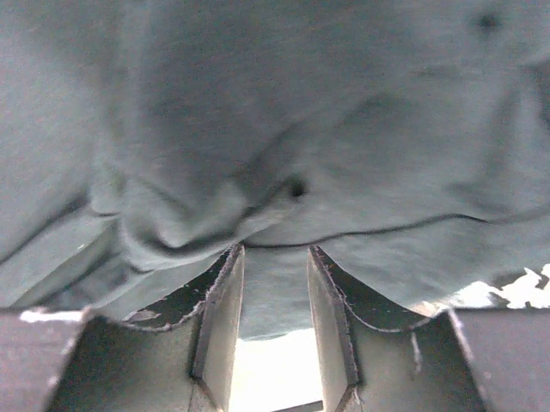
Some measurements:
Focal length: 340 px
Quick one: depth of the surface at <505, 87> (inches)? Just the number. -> 4.9
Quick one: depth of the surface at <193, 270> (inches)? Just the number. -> 8.5
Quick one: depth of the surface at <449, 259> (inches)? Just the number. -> 6.8
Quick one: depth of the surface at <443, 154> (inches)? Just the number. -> 5.5
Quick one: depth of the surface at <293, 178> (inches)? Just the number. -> 6.0
